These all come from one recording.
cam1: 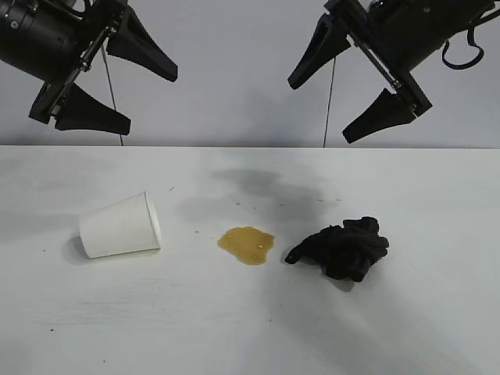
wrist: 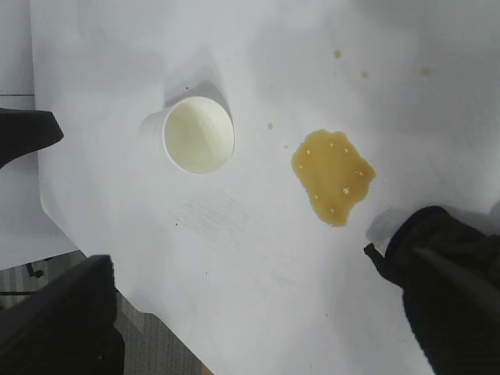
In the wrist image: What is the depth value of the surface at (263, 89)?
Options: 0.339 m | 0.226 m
0.339 m
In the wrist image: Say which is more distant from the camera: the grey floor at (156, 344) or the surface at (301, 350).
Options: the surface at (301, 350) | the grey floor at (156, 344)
the grey floor at (156, 344)
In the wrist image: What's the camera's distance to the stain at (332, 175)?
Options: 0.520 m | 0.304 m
0.304 m
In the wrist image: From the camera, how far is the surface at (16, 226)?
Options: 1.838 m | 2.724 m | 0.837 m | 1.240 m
0.837 m
